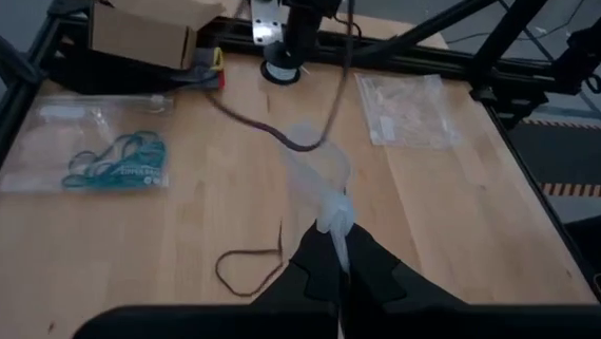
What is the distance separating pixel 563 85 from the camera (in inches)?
29.17

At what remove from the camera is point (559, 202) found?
1577 millimetres

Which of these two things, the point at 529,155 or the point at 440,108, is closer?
the point at 440,108

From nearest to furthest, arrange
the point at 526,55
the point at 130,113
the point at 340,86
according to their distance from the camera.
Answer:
the point at 130,113 < the point at 340,86 < the point at 526,55

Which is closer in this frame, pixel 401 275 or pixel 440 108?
pixel 401 275

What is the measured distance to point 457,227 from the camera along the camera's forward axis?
458mm

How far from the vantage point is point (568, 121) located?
2.030m

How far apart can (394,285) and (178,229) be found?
13.59 inches

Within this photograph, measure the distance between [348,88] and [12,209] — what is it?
0.480 m

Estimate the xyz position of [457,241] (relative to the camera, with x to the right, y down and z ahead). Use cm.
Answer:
(20.6, 9.5, 44.5)

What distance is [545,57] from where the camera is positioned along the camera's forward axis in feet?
8.207

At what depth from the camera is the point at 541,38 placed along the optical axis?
2670mm

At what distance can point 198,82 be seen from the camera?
0.491 metres

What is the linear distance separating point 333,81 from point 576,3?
4.063 m

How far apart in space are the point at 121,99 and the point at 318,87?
0.295 meters

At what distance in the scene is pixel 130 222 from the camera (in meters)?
0.364

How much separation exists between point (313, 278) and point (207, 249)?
12.70 inches

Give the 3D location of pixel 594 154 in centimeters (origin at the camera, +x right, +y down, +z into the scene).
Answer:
(164.4, -8.2, 187.0)

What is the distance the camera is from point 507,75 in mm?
703

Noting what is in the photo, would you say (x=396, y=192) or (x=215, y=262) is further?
(x=396, y=192)

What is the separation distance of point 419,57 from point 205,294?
585 mm

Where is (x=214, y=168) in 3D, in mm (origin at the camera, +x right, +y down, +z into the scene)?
(-107, -1, 429)

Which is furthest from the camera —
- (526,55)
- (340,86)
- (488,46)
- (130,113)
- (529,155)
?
(526,55)
